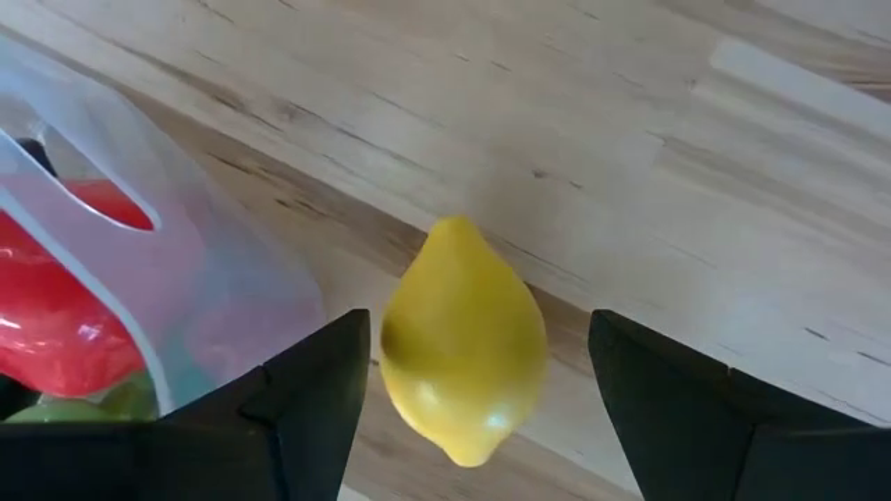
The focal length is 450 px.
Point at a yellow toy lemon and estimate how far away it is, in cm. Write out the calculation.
Position in the image: (462, 331)
Edges: (397, 410), (520, 278)
Size in pixels = sqrt((520 - 397)^2 + (410 - 278)^2) = 180 px
Real size: about 4.3 cm
Distance = focal length * real size / size in pixels = 450 * 4.3 / 180 = 10.8 cm
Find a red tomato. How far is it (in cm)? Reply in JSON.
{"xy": [70, 354], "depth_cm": 10.7}
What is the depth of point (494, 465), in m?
0.143
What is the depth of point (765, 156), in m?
0.126
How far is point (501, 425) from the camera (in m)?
0.103
